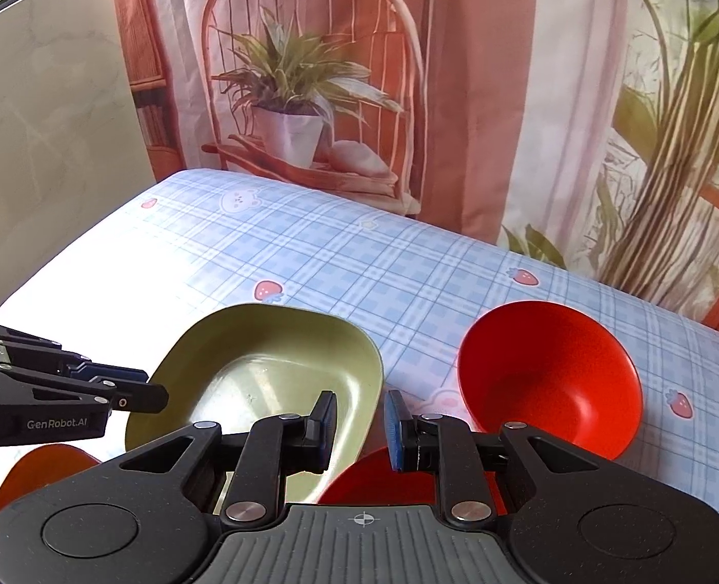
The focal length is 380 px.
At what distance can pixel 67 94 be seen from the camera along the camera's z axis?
702mm

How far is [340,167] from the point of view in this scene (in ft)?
1.764

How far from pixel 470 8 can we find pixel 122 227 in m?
0.482

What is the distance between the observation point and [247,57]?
49.8cm

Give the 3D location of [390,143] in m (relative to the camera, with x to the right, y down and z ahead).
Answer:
(0.040, -0.195, 0.476)

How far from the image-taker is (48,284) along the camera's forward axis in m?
0.355

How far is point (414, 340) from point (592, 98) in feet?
0.984

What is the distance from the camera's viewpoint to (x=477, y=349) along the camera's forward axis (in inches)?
8.87

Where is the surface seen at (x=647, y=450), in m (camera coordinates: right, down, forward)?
(0.205, 0.109, 0.198)

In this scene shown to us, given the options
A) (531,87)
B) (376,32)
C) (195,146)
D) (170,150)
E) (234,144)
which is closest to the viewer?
(531,87)

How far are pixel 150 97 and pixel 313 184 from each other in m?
0.501

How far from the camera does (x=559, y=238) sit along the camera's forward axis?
41.5 cm

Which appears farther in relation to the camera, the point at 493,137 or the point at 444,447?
the point at 493,137

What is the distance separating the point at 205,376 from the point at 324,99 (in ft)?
1.295

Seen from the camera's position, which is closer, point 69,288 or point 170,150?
point 69,288

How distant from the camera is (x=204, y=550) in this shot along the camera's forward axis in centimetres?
4.4

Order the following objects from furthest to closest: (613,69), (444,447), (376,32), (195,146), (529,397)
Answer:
(195,146), (376,32), (613,69), (529,397), (444,447)

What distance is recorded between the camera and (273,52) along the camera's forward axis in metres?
0.465

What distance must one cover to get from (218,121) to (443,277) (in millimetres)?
550

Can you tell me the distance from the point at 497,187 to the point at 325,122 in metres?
0.250

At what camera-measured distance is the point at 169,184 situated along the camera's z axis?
0.502 meters

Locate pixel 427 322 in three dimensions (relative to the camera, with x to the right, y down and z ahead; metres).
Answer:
(0.053, 0.023, 0.296)

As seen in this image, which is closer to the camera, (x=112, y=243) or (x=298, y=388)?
(x=298, y=388)
